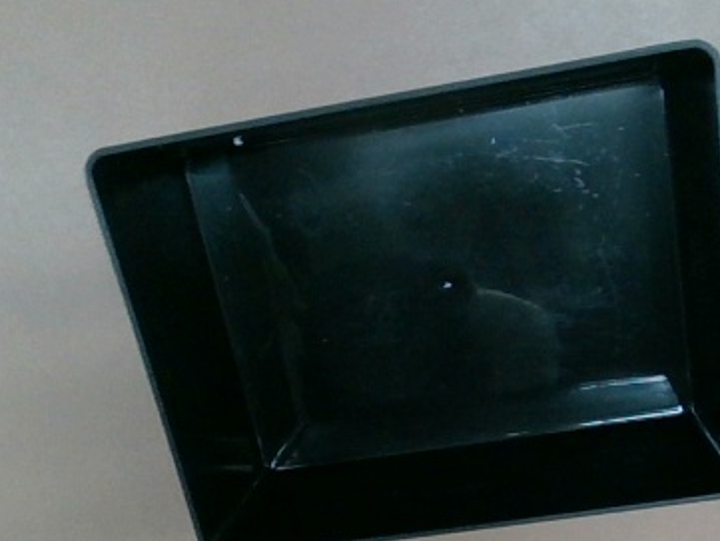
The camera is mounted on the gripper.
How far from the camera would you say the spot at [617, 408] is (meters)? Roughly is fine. Depth: 0.50 meters.
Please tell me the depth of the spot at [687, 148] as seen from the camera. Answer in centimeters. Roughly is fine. Close to 43 centimeters.
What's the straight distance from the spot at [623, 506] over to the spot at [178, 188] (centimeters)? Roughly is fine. About 33 centimeters, straight-line.
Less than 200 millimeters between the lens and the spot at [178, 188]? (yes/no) no
